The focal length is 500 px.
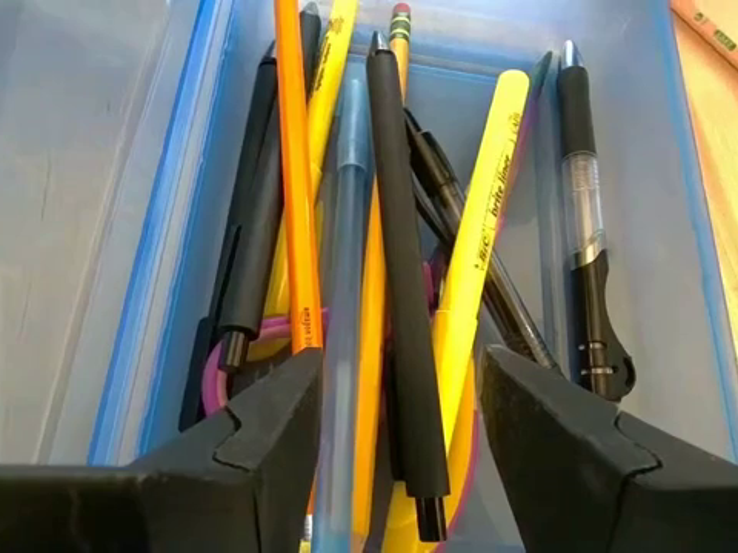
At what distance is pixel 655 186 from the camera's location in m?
0.193

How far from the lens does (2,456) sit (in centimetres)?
12.1

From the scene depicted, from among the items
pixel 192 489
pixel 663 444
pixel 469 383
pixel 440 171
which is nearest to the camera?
pixel 192 489

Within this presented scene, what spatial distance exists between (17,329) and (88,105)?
78 mm

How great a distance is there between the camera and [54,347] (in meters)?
0.132

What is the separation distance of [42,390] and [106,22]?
0.131m

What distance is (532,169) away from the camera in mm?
186

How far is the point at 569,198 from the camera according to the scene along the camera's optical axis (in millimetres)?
181

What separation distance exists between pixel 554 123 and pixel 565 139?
0.010 meters

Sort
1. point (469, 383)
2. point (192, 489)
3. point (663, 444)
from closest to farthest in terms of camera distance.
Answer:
point (192, 489) → point (663, 444) → point (469, 383)

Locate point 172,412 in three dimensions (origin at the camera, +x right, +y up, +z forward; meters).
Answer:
(-0.052, -0.036, 0.128)

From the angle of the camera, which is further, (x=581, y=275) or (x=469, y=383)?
(x=581, y=275)

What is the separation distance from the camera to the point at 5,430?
0.403 feet

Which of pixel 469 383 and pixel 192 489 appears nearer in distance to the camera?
pixel 192 489

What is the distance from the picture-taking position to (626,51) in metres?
0.218

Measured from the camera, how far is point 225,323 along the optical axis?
0.395ft

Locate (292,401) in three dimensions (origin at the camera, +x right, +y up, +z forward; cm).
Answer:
(-1.2, -1.9, 7.6)

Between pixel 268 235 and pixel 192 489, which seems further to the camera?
pixel 268 235

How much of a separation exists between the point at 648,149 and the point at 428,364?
0.144m

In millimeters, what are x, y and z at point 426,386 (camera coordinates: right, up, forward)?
(13, -25, 114)

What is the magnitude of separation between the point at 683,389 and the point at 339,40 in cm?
16.1

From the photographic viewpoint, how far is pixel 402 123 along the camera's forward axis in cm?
14.4
